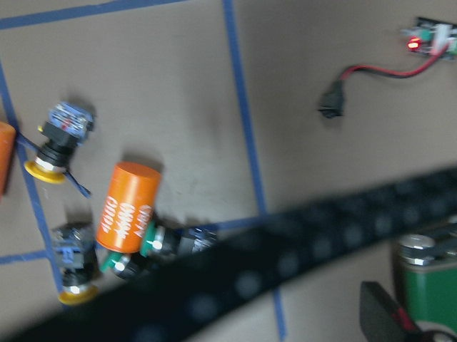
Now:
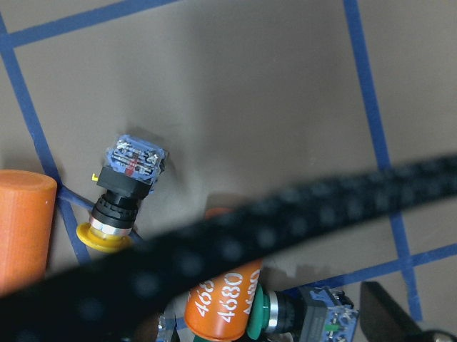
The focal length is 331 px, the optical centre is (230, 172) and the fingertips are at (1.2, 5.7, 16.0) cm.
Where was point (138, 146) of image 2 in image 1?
[71, 110]
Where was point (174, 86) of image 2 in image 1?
[103, 72]
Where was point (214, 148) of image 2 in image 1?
[129, 119]
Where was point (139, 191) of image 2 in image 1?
[70, 141]
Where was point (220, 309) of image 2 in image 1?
[117, 228]
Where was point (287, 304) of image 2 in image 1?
[170, 235]
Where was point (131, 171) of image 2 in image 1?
[65, 127]
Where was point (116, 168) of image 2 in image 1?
[54, 123]
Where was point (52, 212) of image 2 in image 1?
[10, 151]
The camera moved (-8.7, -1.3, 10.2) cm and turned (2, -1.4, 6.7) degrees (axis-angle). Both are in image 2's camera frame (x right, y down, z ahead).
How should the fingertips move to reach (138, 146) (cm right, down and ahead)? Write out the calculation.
Same point in image 1: (71, 110)
Lens distortion: small
Without the rotation = (71, 110) rotated by (-2, 1.4, -6.7) degrees = (76, 141)
Disparity in x = 76 - 138 = -62 px
Pixels from centre = 76 - 230 = -154 px
Depth = (focal length * move right - pixels from centre * move ahead) / disparity = (331 * (-8.7) - (-154) * 10.2) / (-62) = (-2879.7 - (-1570.8)) / (-62) = -1308.9 / (-62) = 21.1 cm
Right of the camera = (x - centre x) * depth / focal length = (138 - 230) * 21.1 / 331 = -5.9 cm
Down from the camera = (y - centre y) * depth / focal length = (146 - 172) * 21.1 / 331 = -1.7 cm
Offset = (right, down, depth) - fingertips = (-5.9, -1.7, 21.1) - (1.2, 5.7, 16.0) = (-7.1, -7.4, 5.1) cm
If I closed now, would that point be between the fingertips? no
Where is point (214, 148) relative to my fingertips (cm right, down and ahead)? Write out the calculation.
Same point in image 1: (129, 119)
Lens distortion: small
Without the rotation = (129, 119) rotated by (-2, 1.4, -6.7) degrees = (133, 143)
Disparity in x = 133 - 214 = -81 px
Pixels from centre = 133 - 230 = -97 px
Depth = (focal length * move right - pixels from centre * move ahead) / disparity = (331 * (-8.7) - (-97) * 10.2) / (-81) = (-2879.7 - (-989.4)) / (-81) = -1890.3 / (-81) = 23.3 cm
Right of the camera = (x - centre x) * depth / focal length = (214 - 230) * 23.3 / 331 = -1.1 cm
Down from the camera = (y - centre y) * depth / focal length = (148 - 172) * 23.3 / 331 = -1.7 cm
Offset = (right, down, depth) - fingertips = (-1.1, -1.7, 23.3) - (1.2, 5.7, 16.0) = (-2.3, -7.4, 7.3) cm
If I closed now, would that point be between the fingertips? no
